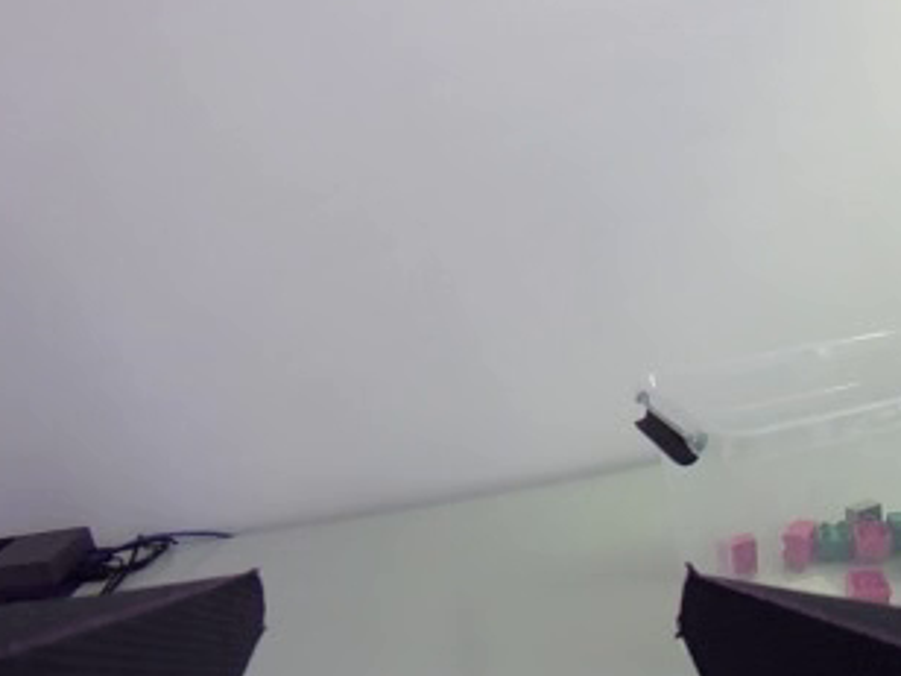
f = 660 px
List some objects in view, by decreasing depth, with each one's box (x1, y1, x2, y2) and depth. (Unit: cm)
- pink cube: [845, 571, 892, 603]; 39.3 cm
- pink cube: [717, 533, 758, 577]; 38.5 cm
- pink cube: [854, 521, 892, 565]; 37.8 cm
- green cube: [813, 521, 854, 562]; 37.4 cm
- pink cube: [784, 521, 816, 574]; 37.1 cm

